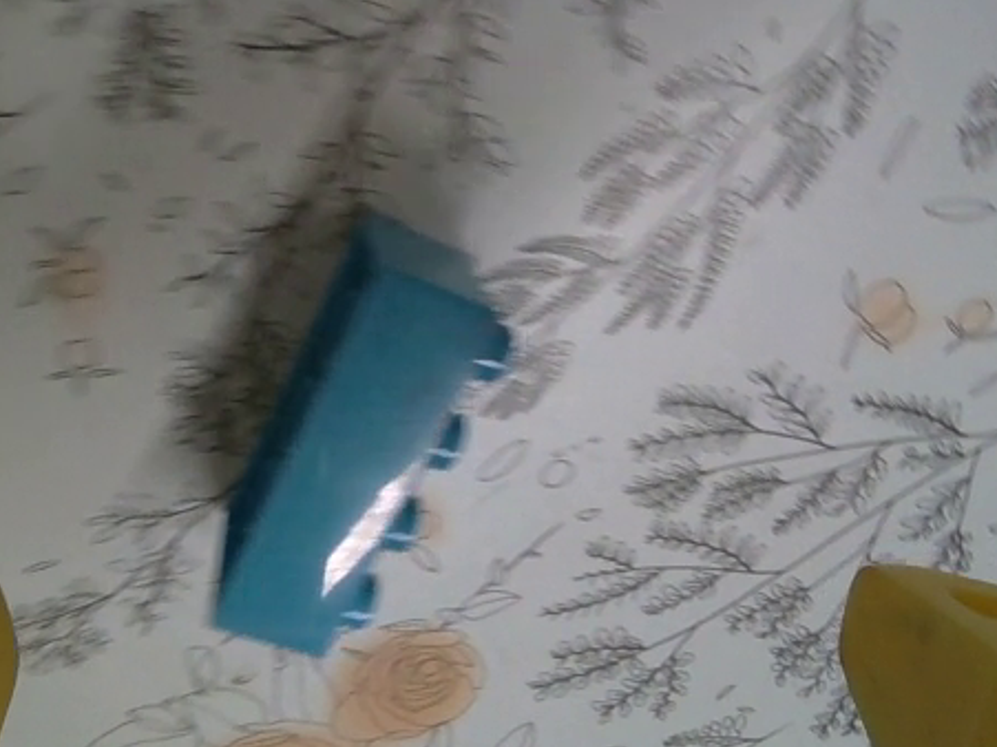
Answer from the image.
**how far do the fingers have to go forward to get to the blue lego**
3.5 cm

**Figure out if the end effector must move up or down in its own image frame to point at the blue lego.**
Up

